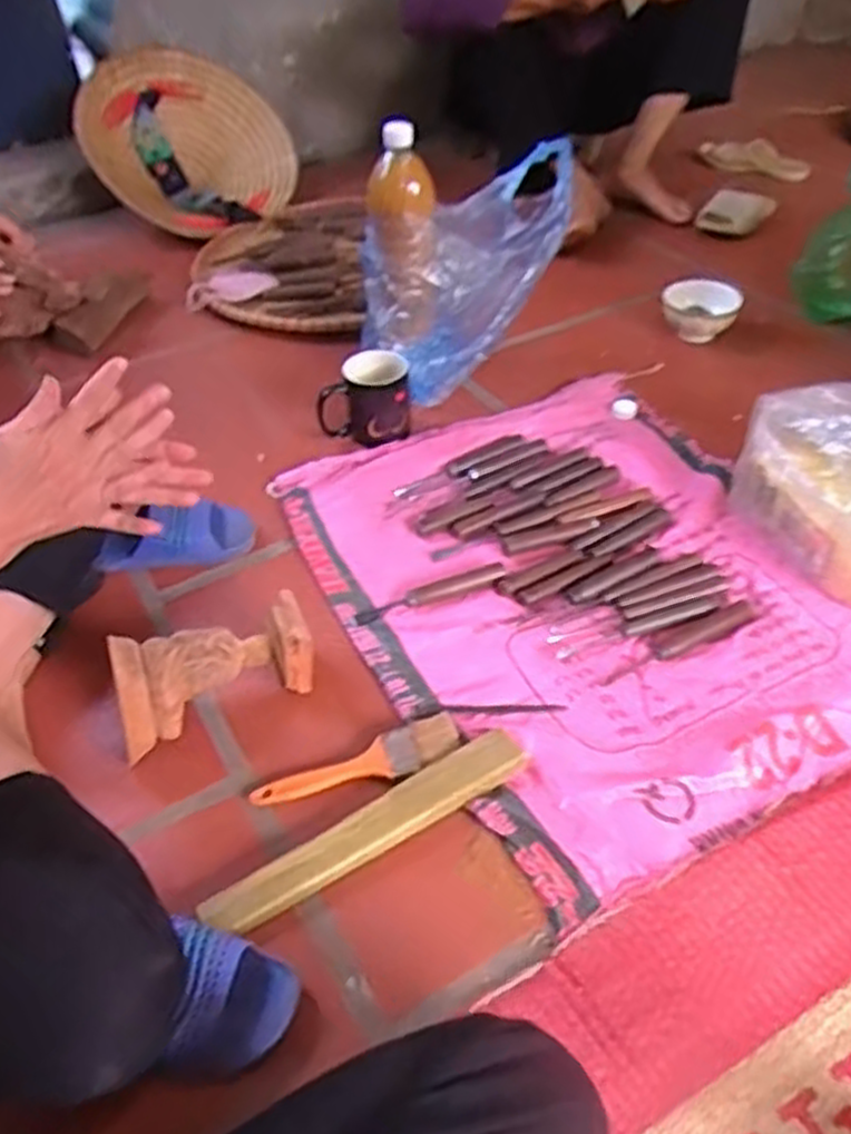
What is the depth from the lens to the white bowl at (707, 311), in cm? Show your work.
Opposite edges: (661, 303), (744, 303)
Physical size parallel to the image plane ~ 12.0 cm
Apparent size = 744 - 661 = 83 px
Focal length ~ 870 px
Distance = focal length * physical size / apparent size = 870 * 12.0 / 83 = 125.8 cm
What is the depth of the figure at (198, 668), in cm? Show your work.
Opposite edges: (117, 701), (314, 650)
Physical size parallel to the image plane ~ 18.5 cm
Apparent size = sqrt((314 - 117)**2 + (701 - 650)**2) = 203 px
Distance = focal length * physical size / apparent size = 870 * 18.5 / 203 = 79.3 cm
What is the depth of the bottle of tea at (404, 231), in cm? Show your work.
Opposite edges: (400, 117), (400, 344)
Physical size parallel to the image plane ~ 28.1 cm
Apparent size = 344 - 117 = 227 px
Distance = focal length * physical size / apparent size = 870 * 28.1 / 227 = 107.7 cm
